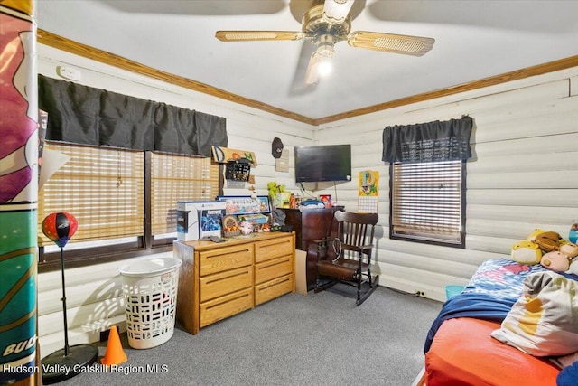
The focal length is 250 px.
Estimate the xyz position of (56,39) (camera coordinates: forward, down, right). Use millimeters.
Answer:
(2006, -1224, -1854)

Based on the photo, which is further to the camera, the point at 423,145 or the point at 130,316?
the point at 423,145

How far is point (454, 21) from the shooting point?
1.78m

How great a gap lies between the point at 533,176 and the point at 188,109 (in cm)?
363

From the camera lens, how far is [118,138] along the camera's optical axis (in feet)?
7.55

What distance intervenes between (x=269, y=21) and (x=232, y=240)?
1.97 m

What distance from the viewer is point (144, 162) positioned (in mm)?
2527

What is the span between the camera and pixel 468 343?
1.18 metres

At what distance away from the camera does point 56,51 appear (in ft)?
6.73

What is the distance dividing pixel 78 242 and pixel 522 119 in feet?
14.3

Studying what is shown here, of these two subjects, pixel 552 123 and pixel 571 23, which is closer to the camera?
pixel 571 23

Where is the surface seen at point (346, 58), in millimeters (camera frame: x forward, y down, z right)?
(2318, -1240, 528)

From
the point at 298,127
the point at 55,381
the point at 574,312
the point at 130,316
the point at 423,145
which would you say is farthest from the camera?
the point at 298,127

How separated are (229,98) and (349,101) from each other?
5.23 feet

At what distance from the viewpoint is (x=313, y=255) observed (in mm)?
3371

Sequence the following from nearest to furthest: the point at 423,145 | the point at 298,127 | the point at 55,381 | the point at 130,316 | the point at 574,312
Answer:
the point at 574,312
the point at 55,381
the point at 130,316
the point at 423,145
the point at 298,127

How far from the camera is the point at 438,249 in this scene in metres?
3.04

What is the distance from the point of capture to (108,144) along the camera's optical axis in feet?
7.39

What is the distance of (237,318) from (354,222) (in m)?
1.79

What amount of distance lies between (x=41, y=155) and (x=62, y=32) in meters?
1.40

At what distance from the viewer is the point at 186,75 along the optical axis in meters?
2.70

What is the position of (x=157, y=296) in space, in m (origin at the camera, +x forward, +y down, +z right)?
(2.11, 0.86, -1.10)
